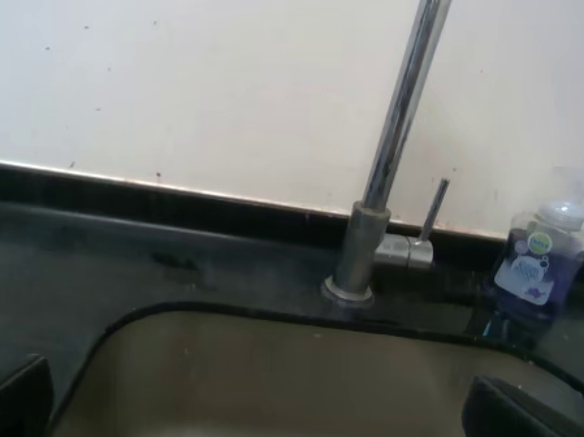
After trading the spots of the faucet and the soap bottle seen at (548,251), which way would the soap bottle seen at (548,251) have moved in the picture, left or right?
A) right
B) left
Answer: B
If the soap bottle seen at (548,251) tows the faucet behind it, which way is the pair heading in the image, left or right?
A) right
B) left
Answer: A
